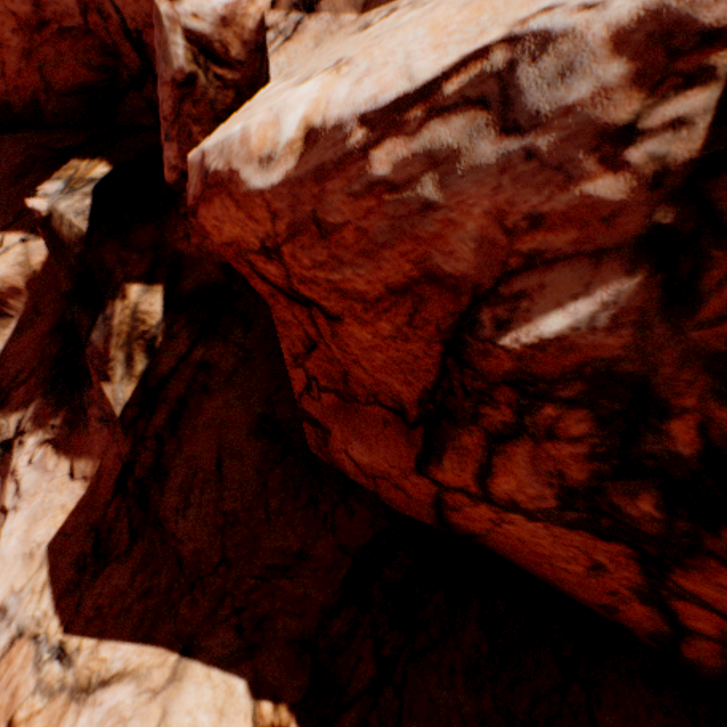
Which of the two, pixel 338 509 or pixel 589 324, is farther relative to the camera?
pixel 338 509

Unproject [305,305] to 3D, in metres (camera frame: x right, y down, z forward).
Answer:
(-0.94, -0.90, 8.03)

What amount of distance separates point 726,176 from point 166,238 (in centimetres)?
1089

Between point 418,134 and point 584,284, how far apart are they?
2.29m

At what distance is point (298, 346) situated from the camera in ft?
30.1

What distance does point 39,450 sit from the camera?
1323 centimetres

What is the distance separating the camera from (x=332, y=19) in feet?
31.5

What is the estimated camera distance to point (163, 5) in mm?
10060

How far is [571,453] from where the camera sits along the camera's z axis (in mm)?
5542

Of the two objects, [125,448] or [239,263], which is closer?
[239,263]

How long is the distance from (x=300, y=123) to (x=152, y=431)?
294 inches

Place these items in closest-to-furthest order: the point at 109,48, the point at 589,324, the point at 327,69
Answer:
the point at 589,324 → the point at 327,69 → the point at 109,48

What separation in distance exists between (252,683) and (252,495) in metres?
3.27

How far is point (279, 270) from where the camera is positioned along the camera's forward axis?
288 inches

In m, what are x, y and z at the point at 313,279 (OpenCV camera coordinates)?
(-0.71, -1.13, 7.02)

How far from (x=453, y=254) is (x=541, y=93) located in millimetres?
1678

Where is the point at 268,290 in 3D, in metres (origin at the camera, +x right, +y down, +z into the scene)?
(-1.62, -1.20, 8.56)

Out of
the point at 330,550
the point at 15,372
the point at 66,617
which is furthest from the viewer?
the point at 15,372

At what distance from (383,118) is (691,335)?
377 cm

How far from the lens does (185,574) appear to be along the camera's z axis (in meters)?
9.29

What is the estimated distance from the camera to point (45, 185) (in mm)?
13774

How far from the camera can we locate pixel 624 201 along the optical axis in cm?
498

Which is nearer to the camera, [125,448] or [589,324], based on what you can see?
[589,324]
